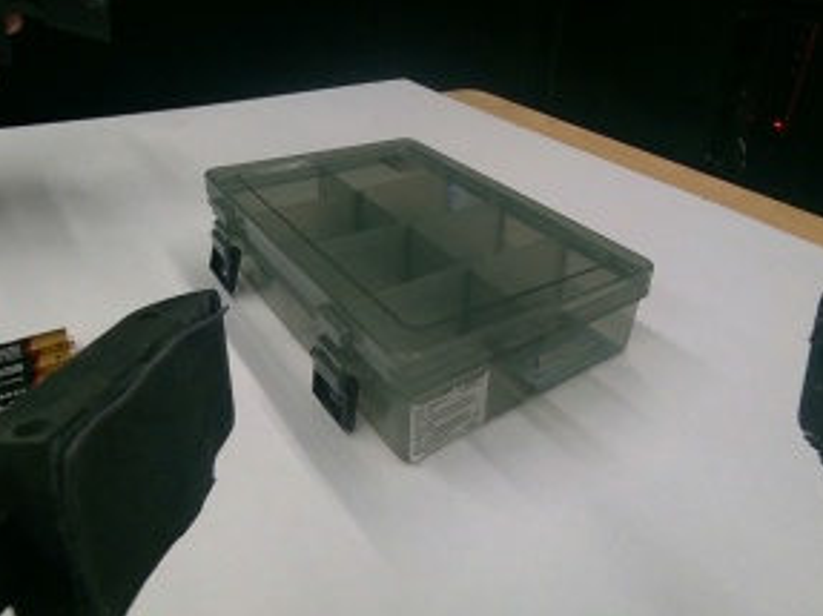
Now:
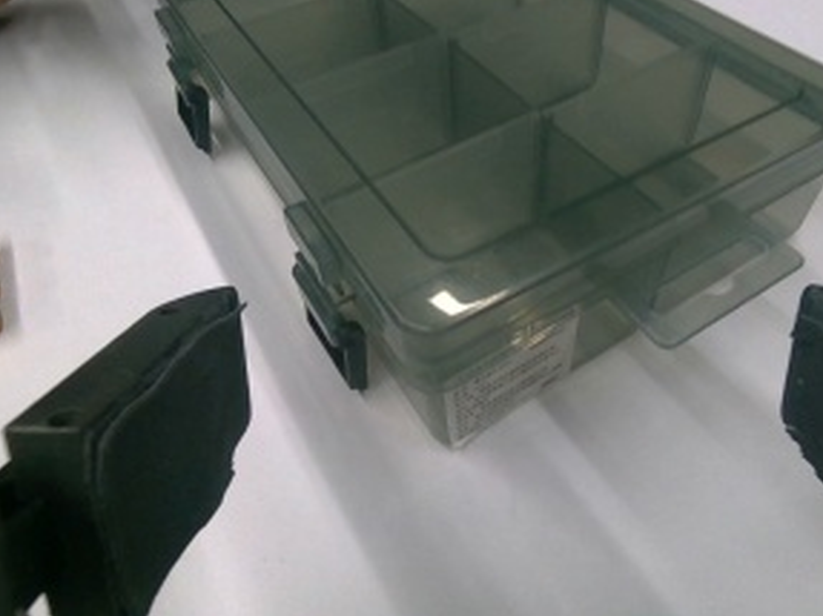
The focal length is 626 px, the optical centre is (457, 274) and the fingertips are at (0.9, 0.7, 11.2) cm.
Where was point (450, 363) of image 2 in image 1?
[417, 385]
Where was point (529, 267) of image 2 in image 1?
[462, 332]
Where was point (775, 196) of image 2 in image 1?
[598, 315]
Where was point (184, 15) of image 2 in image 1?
[237, 201]
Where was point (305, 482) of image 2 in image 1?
[314, 486]
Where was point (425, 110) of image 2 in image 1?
[391, 266]
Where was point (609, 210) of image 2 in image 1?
[502, 312]
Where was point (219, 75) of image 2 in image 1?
[264, 237]
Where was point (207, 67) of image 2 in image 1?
[250, 233]
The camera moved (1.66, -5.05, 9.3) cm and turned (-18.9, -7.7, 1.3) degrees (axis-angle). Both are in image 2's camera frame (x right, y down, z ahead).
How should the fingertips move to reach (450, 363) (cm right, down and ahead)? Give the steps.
Match in image 1: (417, 385)
Lens distortion: small
Corrected for the turn = (417, 385) rotated by (18.9, 7.7, -1.3) degrees = (502, 176)
Disparity in y = 176 - 363 = -187 px
Pixels from centre = 176 - 274 = -98 px
Depth = (focal length * move down - pixels from centre * move ahead) / disparity = (626 * (-5.05) - (-98) * 9.3) / (-187) = (-3161.3 - (-911.4)) / (-187) = -2249.9 / (-187) = 12.0 cm
Right of the camera = (x - centre x) * depth / focal length = (450 - 457) * 12.0 / 626 = -0.1 cm
Down from the camera = (y - centre y) * depth / focal length = (363 - 274) * 12.0 / 626 = 1.7 cm
From the fingertips = (right, down, depth) - fingertips = (-0.1, 1.7, 12.0) - (0.9, 0.7, 11.2) = (-1.0, 1.0, 0.8) cm
Between the fingers? maybe
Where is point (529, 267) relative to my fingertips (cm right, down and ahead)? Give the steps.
Match in image 1: (462, 332)
Lens distortion: small
Corrected for the turn = (462, 332) rotated by (18.9, 7.7, -1.3) degrees = (548, 121)
Disparity in y = 121 - 267 = -146 px
Pixels from centre = 121 - 274 = -153 px
Depth = (focal length * move down - pixels from centre * move ahead) / disparity = (626 * (-5.05) - (-153) * 9.3) / (-146) = (-3161.3 - (-1422.9)) / (-146) = -1738.4 / (-146) = 11.9 cm
Right of the camera = (x - centre x) * depth / focal length = (529 - 457) * 11.9 / 626 = 1.4 cm
Down from the camera = (y - centre y) * depth / focal length = (267 - 274) * 11.9 / 626 = -0.1 cm
From the fingertips = (right, down, depth) - fingertips = (1.4, -0.1, 11.9) - (0.9, 0.7, 11.2) = (0.5, -0.8, 0.7) cm
Between the fingers? maybe
